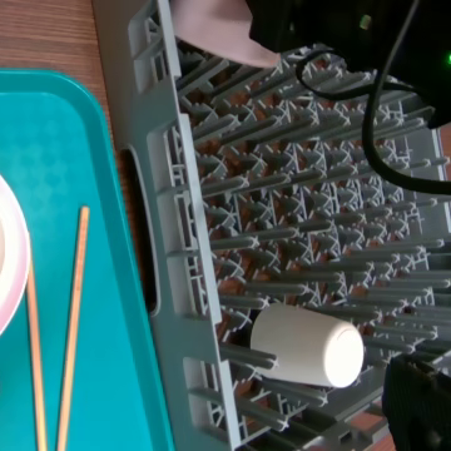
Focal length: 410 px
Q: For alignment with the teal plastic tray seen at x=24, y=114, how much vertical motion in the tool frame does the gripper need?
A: Aligning the fingers with the teal plastic tray seen at x=24, y=114, as seen in the wrist camera, takes a vertical move of 0.007 metres up.
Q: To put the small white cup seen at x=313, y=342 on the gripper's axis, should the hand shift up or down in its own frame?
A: In the gripper's own frame, pointing straight at the small white cup seen at x=313, y=342 requires the gripper to move down.
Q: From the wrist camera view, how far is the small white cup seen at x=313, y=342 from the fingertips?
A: From the fingertips, the distance to the small white cup seen at x=313, y=342 comes to 0.289 metres.
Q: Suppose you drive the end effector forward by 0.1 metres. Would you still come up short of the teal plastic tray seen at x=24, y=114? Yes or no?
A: Yes.
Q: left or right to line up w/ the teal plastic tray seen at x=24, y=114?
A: To grasp the teal plastic tray seen at x=24, y=114, the jaws have to slide left.
